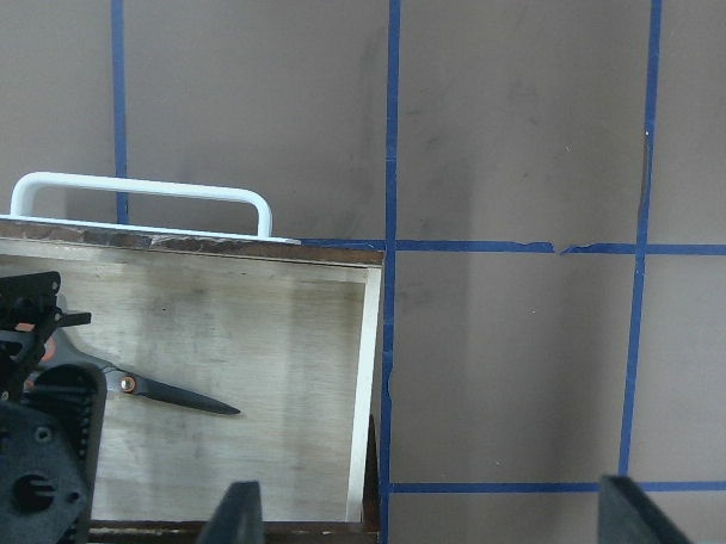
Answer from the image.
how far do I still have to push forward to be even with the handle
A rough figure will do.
Approximately 0.21 metres

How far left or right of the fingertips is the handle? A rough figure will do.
Left by 0.24 metres

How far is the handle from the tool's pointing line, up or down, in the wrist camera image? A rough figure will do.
Up by 0.11 metres

